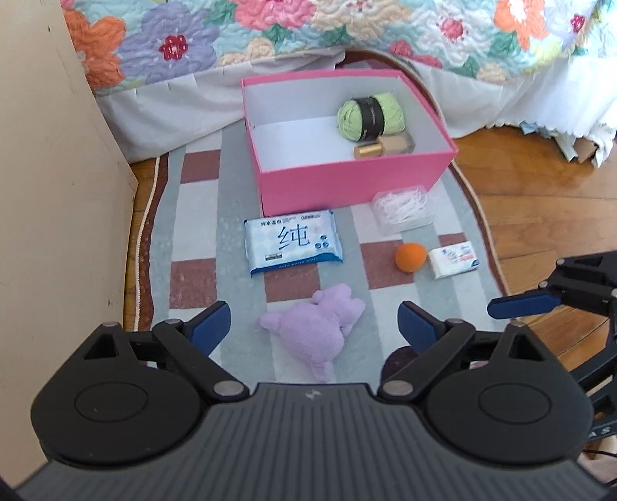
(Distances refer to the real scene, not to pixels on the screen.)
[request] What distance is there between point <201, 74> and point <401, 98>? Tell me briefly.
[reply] Straight line: 13.8 in.
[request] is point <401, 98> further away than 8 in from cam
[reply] yep
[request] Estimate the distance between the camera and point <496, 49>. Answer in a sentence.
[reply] Point <496, 49> sits about 13.1 in away.
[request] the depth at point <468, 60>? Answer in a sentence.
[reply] The depth is 14.9 in.
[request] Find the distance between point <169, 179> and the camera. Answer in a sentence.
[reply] That's 16.8 in.
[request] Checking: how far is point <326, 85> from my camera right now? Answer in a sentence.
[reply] That's 17.3 in.
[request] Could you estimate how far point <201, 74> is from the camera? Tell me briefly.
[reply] Somewhere near 15.5 in.
